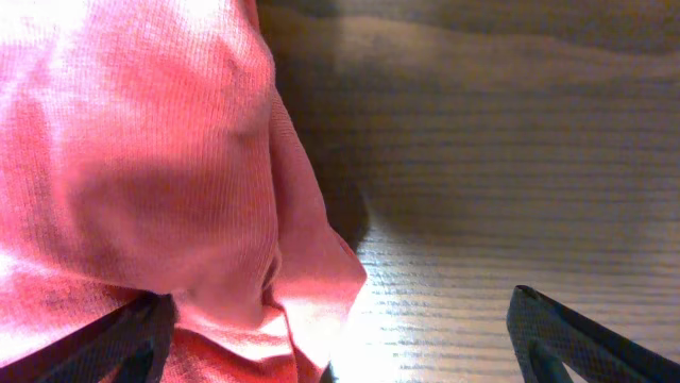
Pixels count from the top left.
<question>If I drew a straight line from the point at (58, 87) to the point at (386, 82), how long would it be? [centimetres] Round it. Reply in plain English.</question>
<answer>In the real scene, the point at (58, 87) and the point at (386, 82) are separated by 8 cm, point to point.</answer>
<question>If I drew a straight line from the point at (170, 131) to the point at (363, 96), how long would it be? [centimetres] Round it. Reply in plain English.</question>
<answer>In the real scene, the point at (170, 131) and the point at (363, 96) are separated by 6 cm, point to point.</answer>
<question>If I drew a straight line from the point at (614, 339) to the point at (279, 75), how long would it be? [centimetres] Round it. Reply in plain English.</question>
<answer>In the real scene, the point at (614, 339) and the point at (279, 75) are separated by 10 cm, point to point.</answer>
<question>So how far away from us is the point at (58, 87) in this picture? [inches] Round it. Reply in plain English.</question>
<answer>The camera sees the point at (58, 87) at a depth of 3 in.</answer>
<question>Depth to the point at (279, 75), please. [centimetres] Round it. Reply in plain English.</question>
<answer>The range from the camera to the point at (279, 75) is 11 cm.</answer>
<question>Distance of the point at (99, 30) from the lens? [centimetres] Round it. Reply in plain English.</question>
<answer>Looking through the camera, the point at (99, 30) is about 8 cm away.</answer>
